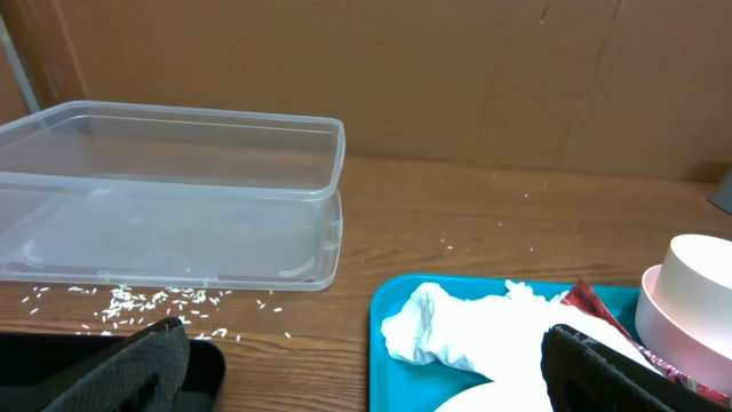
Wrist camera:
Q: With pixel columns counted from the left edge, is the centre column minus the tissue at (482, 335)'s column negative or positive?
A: Negative.
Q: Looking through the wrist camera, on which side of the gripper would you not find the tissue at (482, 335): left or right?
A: Left.
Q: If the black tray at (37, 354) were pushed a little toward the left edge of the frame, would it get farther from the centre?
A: Yes.
